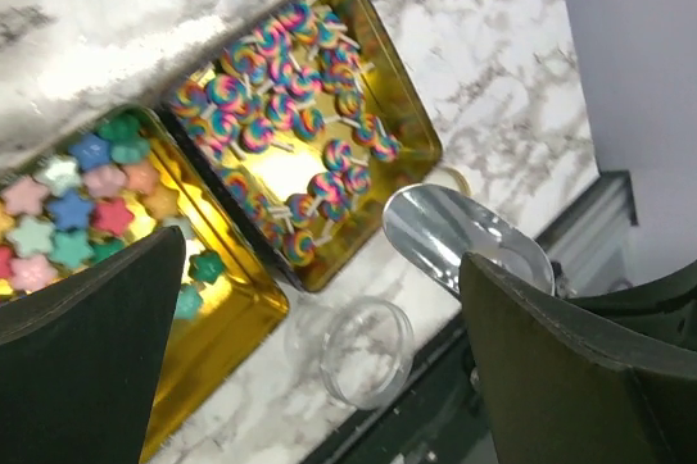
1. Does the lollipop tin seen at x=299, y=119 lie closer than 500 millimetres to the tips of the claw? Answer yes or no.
yes
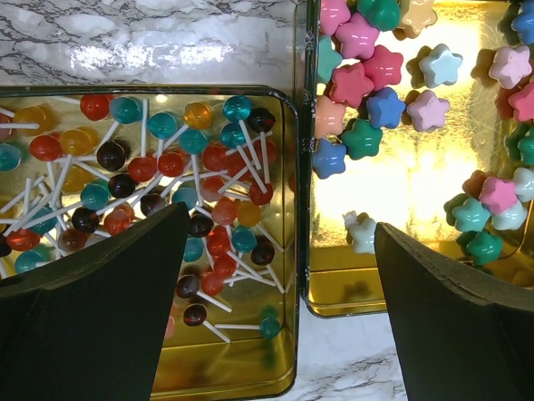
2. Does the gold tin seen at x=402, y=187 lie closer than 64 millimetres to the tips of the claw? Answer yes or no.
no
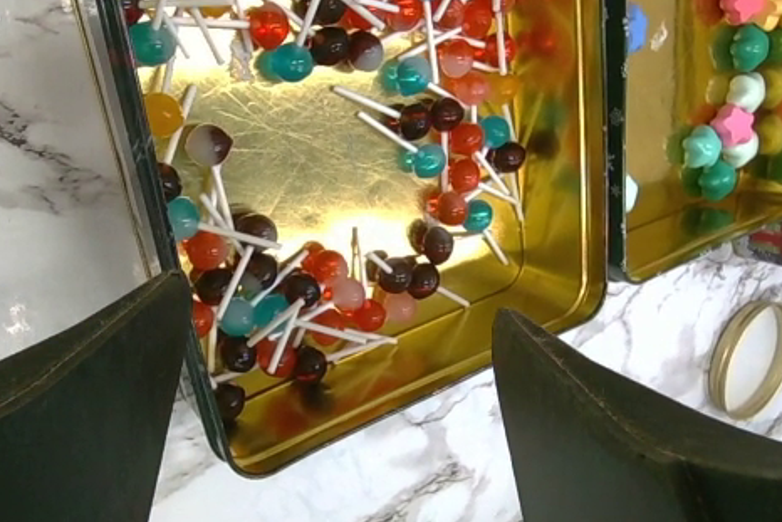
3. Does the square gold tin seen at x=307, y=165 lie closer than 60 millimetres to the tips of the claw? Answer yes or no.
no
